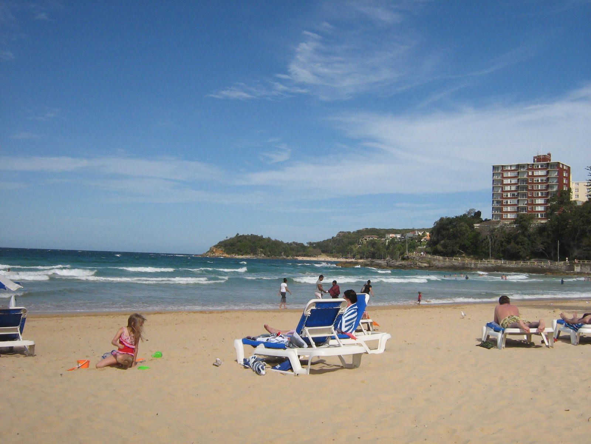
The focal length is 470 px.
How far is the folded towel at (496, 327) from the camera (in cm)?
850.8
